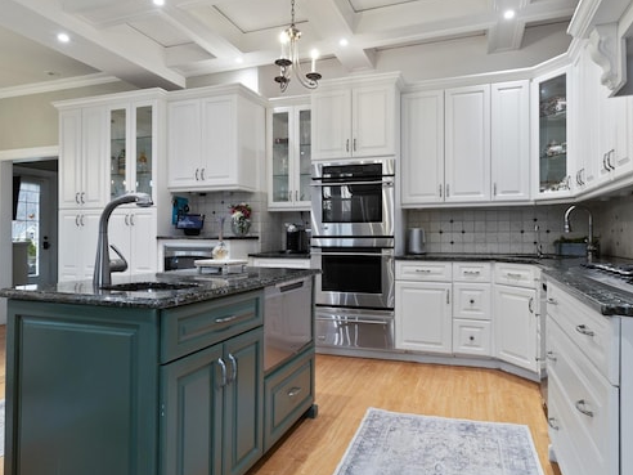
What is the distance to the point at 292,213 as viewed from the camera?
4.63m

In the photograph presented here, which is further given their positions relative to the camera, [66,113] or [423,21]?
[66,113]

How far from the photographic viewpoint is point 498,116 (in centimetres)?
357

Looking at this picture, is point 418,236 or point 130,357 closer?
point 130,357

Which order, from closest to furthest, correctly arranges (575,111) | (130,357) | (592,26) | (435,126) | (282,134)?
(130,357), (592,26), (575,111), (435,126), (282,134)

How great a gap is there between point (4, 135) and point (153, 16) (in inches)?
130

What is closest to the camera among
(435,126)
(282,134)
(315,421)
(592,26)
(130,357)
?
(130,357)

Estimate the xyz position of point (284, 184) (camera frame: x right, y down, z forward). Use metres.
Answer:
(-0.31, -0.53, 4.40)

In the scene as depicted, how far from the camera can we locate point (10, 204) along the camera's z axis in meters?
5.70

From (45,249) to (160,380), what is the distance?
7477 millimetres

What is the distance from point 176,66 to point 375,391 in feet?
12.2

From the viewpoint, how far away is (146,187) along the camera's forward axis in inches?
172

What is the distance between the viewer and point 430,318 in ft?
11.6

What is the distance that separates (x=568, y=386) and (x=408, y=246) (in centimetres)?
248

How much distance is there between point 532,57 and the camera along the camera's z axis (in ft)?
12.2

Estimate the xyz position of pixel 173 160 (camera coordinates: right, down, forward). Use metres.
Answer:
(-1.41, -0.76, 4.40)

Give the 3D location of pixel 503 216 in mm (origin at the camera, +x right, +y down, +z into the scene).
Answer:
(1726, -188, 3881)

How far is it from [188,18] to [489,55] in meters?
2.61

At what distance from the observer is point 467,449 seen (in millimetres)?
2087

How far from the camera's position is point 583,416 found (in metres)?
1.36

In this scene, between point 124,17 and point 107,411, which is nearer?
point 107,411

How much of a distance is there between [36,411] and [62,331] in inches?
12.0

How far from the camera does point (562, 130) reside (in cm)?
328
